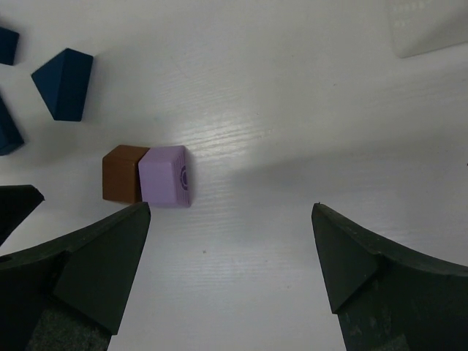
Before I do anything, I need to know how wide the lavender block @ (161, 167) is.
3.6 centimeters
Tell me the distance from the viewpoint to the lavender block @ (161, 167).
21.6 centimeters
Please estimate how far the brown block @ (121, 178) lies from the lavender block @ (161, 167).
3.7 centimeters
